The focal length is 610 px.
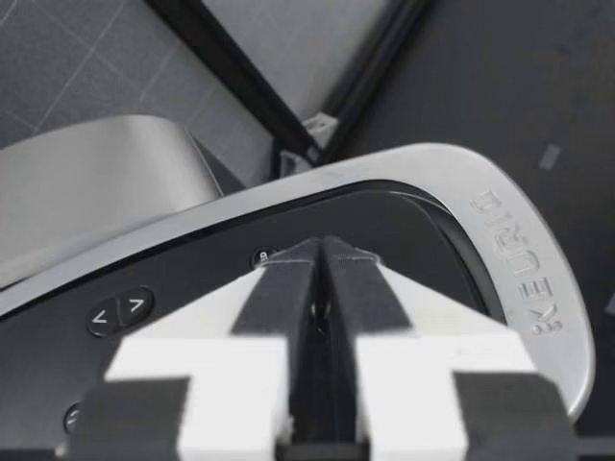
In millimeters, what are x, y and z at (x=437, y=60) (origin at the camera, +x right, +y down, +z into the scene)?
(95, -142, 523)

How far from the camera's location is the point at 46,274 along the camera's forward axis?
19.4 cm

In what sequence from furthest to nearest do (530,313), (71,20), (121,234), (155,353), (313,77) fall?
(313,77) > (71,20) > (121,234) > (530,313) > (155,353)

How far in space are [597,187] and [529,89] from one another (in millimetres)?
97

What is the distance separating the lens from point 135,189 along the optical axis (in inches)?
8.50

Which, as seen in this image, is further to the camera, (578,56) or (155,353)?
(578,56)

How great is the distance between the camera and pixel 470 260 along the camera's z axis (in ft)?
0.552

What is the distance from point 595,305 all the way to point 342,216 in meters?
0.312

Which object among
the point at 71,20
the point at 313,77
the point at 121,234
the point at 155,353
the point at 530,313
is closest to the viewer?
the point at 155,353

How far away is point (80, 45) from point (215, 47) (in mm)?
83

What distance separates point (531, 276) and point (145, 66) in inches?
10.40

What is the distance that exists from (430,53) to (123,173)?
0.370 meters

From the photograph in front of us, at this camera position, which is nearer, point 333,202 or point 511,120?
point 333,202

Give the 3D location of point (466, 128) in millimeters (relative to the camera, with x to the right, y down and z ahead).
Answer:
(114, -81, 499)

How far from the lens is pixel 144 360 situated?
6.4 centimetres

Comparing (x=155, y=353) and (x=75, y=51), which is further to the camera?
(x=75, y=51)

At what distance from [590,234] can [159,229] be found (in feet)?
1.139

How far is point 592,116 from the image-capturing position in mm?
464

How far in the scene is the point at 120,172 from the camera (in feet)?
0.725

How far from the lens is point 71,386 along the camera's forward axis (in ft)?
0.576

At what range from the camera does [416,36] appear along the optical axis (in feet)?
1.755

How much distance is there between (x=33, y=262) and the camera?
203 millimetres

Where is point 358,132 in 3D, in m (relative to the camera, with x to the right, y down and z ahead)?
(0.028, -0.082, 0.531)
